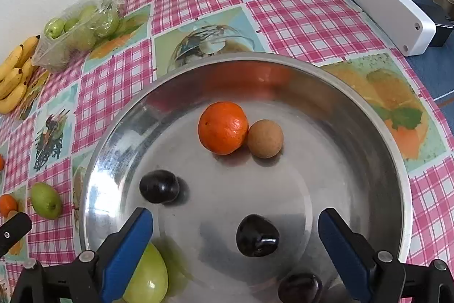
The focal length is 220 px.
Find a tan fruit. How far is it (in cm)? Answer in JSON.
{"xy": [265, 139], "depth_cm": 14.6}
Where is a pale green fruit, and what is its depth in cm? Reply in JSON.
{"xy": [146, 281], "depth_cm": 11.7}
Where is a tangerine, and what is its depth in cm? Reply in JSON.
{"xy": [223, 127], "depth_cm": 14.4}
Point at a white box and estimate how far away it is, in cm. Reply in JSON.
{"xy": [395, 12], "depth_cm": 15.2}
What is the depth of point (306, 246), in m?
0.134
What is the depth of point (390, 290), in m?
0.048
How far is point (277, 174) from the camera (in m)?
0.156
